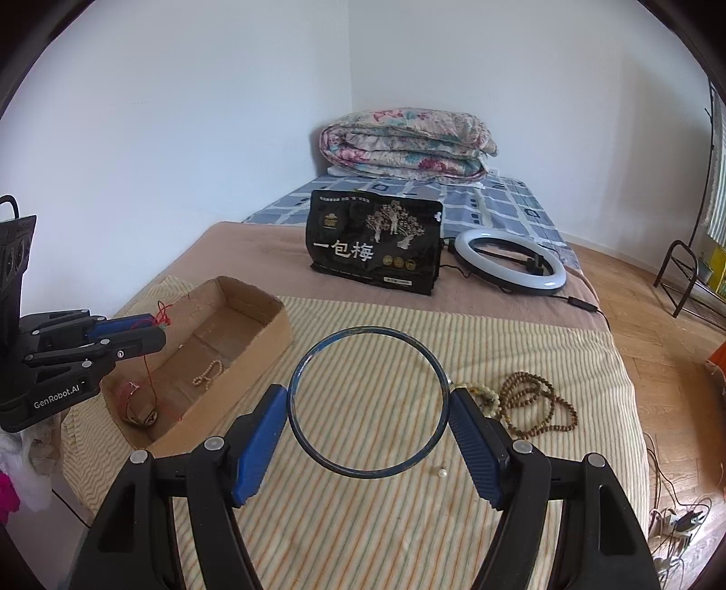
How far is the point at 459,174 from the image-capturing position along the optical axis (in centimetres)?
99.8

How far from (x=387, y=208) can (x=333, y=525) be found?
0.42 metres

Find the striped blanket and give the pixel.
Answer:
(408, 521)

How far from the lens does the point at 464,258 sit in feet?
1.62

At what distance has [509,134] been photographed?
1.14m

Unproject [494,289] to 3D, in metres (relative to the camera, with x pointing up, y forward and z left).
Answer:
(0.046, 0.461, -0.231)

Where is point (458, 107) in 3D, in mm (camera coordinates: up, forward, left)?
(1121, 1140, -503)

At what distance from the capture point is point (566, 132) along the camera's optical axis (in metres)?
0.98

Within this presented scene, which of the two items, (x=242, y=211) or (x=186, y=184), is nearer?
(x=186, y=184)

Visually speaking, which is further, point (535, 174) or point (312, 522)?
point (535, 174)

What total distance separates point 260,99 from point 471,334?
0.95m

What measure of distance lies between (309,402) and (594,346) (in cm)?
43.5

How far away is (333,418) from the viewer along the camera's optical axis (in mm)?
289

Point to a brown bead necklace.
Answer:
(537,406)

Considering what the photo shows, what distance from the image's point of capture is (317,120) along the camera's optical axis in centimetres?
103.8

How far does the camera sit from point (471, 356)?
1.132 feet

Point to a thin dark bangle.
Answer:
(369, 401)

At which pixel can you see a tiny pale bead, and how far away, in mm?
(441,472), 235 mm

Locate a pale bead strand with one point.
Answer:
(209, 371)

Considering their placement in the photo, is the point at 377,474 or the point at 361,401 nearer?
the point at 377,474

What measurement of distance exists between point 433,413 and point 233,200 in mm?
813

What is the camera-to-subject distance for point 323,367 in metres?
0.34

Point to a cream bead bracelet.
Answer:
(483, 395)
